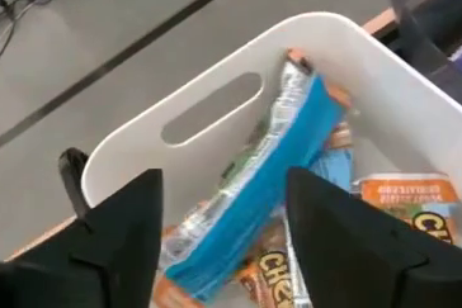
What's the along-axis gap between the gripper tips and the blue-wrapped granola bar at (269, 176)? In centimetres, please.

6.7 centimetres.

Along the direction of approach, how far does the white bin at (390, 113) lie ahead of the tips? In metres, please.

0.073 metres.

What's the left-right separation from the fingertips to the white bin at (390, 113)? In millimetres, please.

Right 77 millimetres.

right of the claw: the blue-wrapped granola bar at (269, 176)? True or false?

True.

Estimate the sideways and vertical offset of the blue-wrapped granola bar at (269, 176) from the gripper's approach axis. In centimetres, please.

Right 2.6 centimetres, down 3.2 centimetres.

